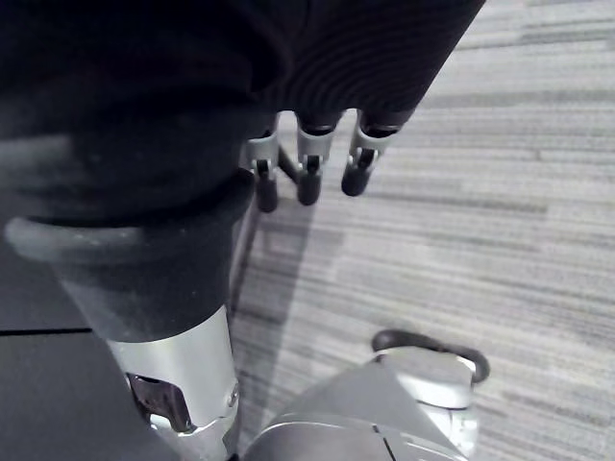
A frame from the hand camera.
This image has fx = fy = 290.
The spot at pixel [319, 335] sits 65.6 centimetres from the camera.
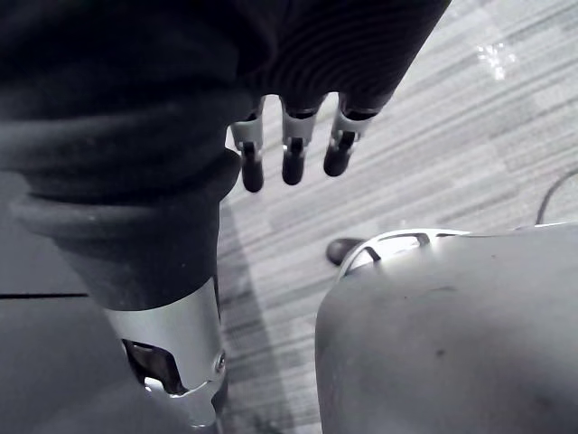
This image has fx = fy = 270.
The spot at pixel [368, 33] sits 6.8 centimetres from the camera.
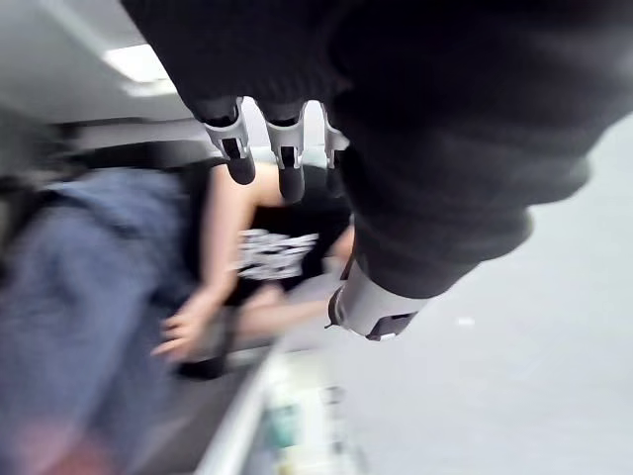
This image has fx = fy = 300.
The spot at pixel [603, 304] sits 96.2 centimetres from the camera.
